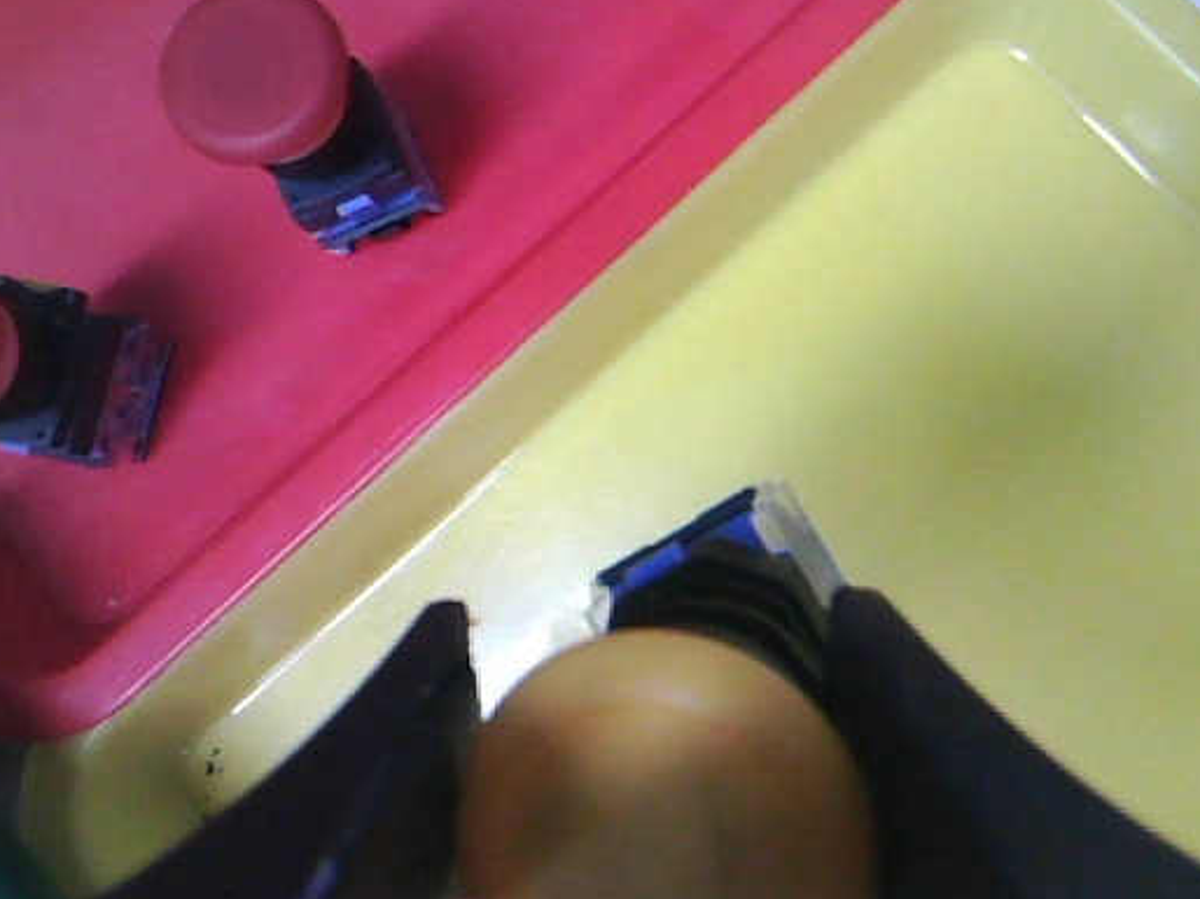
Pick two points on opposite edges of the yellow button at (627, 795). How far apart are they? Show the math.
Actual size ≈ 3.2 cm
Edges: (465, 795), (864, 795)
Apparent size = 864 − 465 = 399 px
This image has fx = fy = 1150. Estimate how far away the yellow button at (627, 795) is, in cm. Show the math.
Depth = focal length × actual size / apparent size = 1150 × 3.2 / 399 = 9.2 cm
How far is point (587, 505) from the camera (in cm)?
29.2
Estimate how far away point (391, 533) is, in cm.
28.6
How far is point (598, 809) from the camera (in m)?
0.09
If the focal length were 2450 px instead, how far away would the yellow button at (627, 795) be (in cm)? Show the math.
Depth = focal length × actual size / apparent size = 2450 × 3.2 / 399 = 19.6 cm
